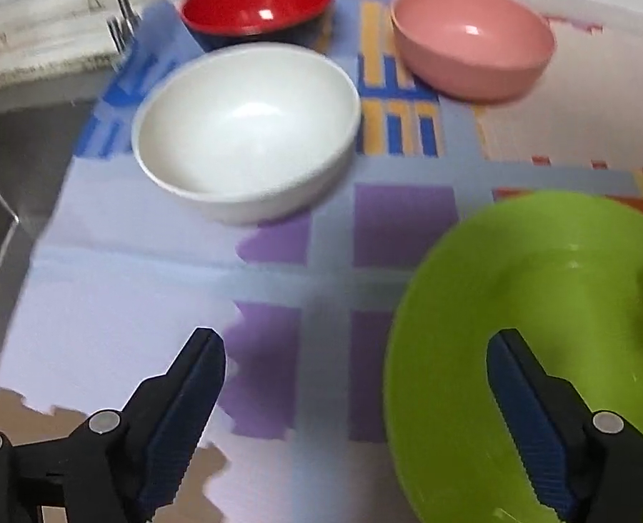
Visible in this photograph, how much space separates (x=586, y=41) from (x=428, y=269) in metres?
0.33

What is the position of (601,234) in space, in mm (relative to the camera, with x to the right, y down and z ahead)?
(158, -12, 211)

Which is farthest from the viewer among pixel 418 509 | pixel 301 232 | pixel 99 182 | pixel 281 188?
pixel 99 182

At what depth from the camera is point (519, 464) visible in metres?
0.17

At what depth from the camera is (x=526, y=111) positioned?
0.29m

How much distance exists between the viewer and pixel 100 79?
1.190ft

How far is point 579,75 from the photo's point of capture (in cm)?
30.9

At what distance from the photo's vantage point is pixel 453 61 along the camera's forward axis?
243mm

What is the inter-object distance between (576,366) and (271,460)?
0.508ft

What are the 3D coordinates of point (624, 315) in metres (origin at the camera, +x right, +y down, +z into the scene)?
(0.165, 0.034, 0.199)

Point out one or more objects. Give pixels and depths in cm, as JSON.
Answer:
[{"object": "red-and-black bowl", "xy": [258, 3], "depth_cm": 31.9}, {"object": "pink bowl", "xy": [471, 36], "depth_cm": 31.2}, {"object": "lime-green plate", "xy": [575, 307], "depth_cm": 20.5}, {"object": "white bowl", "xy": [246, 129], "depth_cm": 26.9}]

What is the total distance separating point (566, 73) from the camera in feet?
1.02

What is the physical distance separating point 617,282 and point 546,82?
191 mm

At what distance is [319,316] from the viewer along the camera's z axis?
0.22m

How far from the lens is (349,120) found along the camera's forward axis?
0.744 feet

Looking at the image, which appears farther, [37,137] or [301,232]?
[37,137]

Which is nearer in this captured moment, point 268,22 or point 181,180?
point 181,180

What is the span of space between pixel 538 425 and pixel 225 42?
276 millimetres
